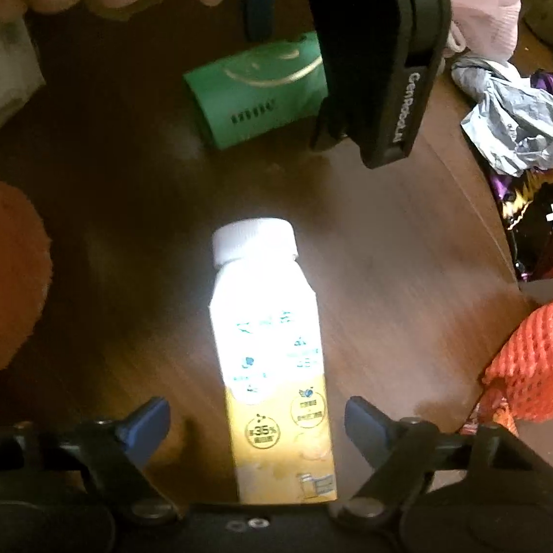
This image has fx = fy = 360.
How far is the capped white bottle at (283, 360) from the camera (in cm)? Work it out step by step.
Real size ~ 4.6 cm
Endpoints: (220, 368), (323, 356)
Apparent size = sqrt((323 - 220)**2 + (368 - 356)**2) = 104 px
Depth = focal length * real size / apparent size = 360 * 4.6 / 104 = 15.9 cm
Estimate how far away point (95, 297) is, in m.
0.193
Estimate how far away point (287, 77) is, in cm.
14.9
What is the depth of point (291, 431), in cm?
15.3
